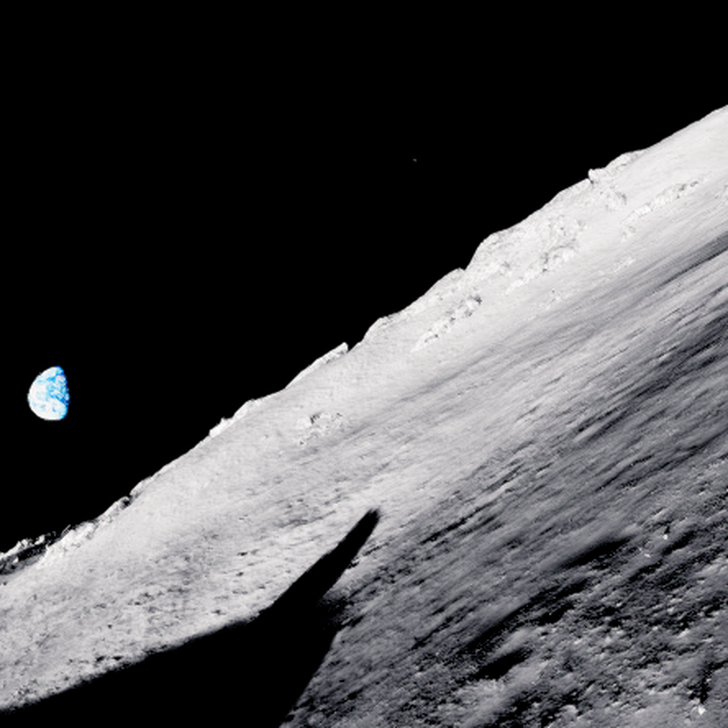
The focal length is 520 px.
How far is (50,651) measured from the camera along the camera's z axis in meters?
42.9

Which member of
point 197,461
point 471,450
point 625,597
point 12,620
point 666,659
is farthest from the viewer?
point 197,461

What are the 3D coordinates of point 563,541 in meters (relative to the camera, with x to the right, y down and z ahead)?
(3.14, 2.74, 8.19)

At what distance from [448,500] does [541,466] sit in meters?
8.51

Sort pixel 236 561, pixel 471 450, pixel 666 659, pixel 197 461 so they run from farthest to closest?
pixel 197 461
pixel 236 561
pixel 471 450
pixel 666 659

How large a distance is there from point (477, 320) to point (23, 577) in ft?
248

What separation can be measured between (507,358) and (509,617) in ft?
138

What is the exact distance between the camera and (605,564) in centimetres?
625

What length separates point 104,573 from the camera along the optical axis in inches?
2480

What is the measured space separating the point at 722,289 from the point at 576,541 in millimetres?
16875

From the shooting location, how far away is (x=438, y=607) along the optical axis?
1020cm

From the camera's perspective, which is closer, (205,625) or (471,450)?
(471,450)

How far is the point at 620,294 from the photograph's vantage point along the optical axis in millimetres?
42158

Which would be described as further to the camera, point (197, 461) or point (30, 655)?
point (197, 461)

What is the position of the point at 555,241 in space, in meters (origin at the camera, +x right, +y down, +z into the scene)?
(28.35, -18.08, 73.43)

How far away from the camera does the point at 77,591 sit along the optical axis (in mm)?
61944

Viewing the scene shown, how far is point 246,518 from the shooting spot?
160 ft

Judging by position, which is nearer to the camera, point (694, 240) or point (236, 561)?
point (236, 561)

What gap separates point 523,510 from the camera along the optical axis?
12.4 m

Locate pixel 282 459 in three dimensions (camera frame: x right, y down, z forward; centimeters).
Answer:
(-918, 1103, 6505)

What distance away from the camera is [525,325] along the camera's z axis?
58.9m

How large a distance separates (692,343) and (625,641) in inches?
525

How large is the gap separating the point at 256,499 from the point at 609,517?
50.2 m
